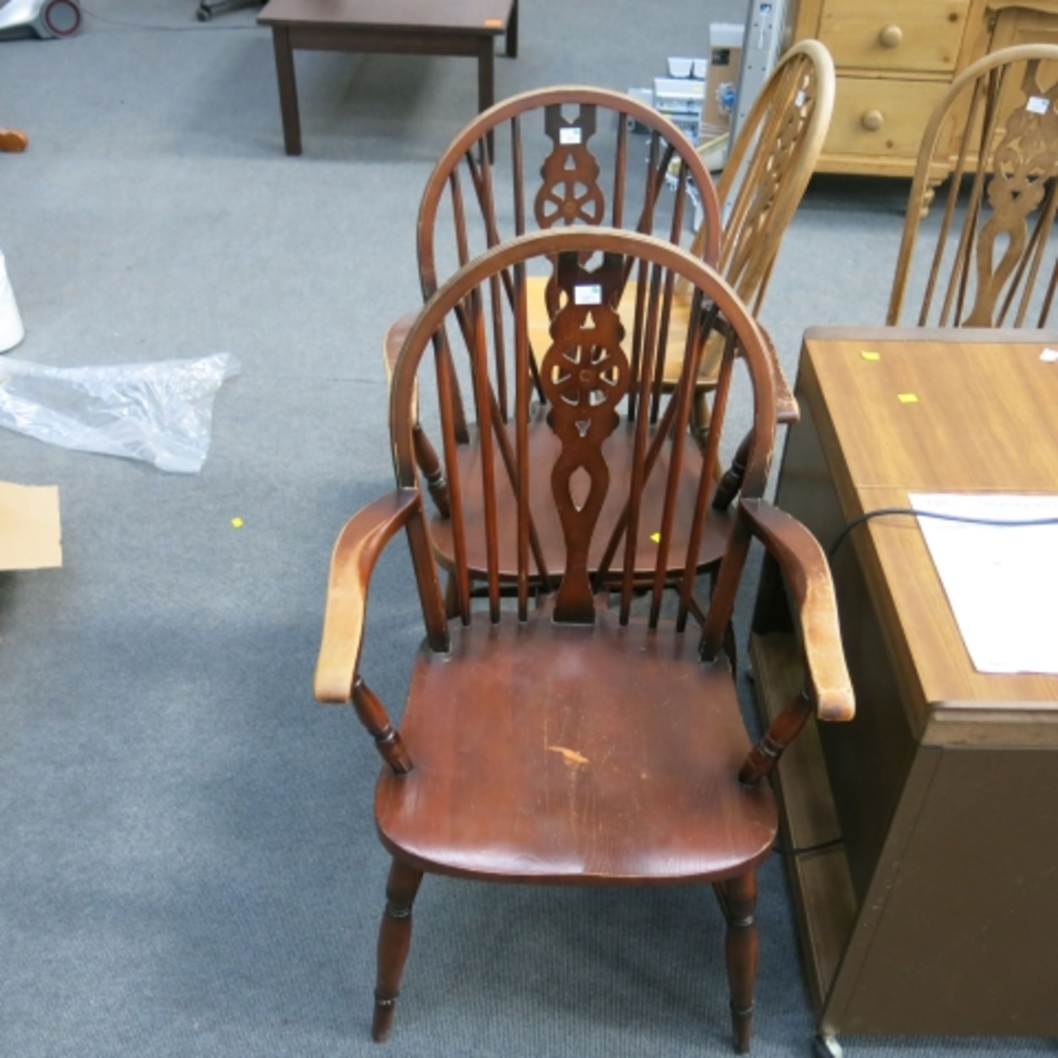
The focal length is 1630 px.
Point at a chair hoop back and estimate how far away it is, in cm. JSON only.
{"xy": [581, 410], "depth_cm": 213.1}
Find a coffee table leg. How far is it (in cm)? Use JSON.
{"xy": [287, 90], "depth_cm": 468.1}
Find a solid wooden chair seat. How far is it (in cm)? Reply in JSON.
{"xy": [572, 760], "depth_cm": 216.7}
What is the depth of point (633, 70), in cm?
550.5
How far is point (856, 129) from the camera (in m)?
4.323
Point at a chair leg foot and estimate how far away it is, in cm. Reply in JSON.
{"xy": [393, 945], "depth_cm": 223.4}
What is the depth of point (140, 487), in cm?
333.8
